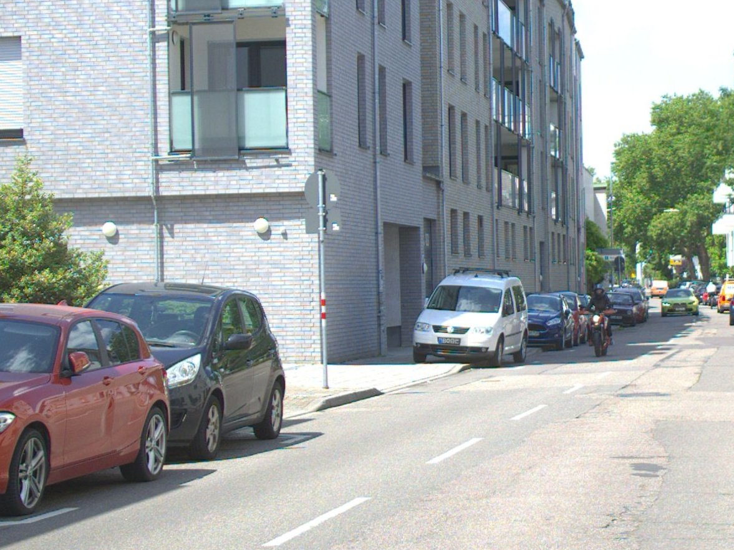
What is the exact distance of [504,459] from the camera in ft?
59.7

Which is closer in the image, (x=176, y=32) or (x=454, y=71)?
(x=176, y=32)

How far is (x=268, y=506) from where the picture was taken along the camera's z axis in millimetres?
14722

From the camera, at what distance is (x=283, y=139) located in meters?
40.8

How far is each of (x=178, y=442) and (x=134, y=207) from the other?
23851 mm

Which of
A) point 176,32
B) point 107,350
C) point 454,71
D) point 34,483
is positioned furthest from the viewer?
point 454,71

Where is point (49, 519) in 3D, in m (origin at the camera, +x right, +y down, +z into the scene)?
(-2.11, 1.61, 14.23)

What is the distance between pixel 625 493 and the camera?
1513 centimetres

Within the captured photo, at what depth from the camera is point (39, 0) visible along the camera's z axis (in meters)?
41.7

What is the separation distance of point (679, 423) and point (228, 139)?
1942 cm

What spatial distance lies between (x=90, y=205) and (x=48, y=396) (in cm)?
2683

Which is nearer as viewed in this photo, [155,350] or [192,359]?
[155,350]

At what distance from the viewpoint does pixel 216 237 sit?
4119cm

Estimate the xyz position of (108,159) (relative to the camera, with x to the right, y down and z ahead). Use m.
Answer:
(-4.99, -2.21, 41.39)

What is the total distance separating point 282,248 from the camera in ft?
134

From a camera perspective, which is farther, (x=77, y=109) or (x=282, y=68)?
(x=282, y=68)

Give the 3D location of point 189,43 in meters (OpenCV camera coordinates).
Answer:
(-3.41, -4.42, 41.19)

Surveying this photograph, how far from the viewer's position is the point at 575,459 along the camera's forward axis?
58.9ft

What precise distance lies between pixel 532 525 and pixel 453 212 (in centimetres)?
4377

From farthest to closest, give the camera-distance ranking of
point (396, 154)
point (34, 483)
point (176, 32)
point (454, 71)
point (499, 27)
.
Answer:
1. point (499, 27)
2. point (454, 71)
3. point (396, 154)
4. point (176, 32)
5. point (34, 483)

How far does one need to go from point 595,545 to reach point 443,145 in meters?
45.2

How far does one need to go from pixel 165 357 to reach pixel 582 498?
461 centimetres

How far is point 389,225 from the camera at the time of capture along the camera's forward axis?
46.5 metres
